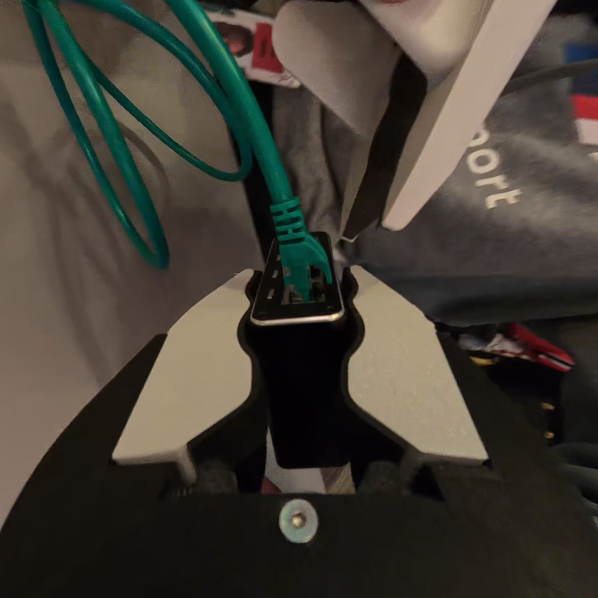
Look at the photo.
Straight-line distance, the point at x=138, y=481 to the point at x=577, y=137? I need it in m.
About 0.335 meters, straight-line.
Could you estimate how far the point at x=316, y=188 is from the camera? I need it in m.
Roughly 0.329 meters.
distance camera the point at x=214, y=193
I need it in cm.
That's 28.0 centimeters.
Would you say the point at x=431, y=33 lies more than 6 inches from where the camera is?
Nope
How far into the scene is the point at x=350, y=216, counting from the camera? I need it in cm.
11.3 centimeters from the camera.
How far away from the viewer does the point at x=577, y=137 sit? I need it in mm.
Approximately 238 millimeters.
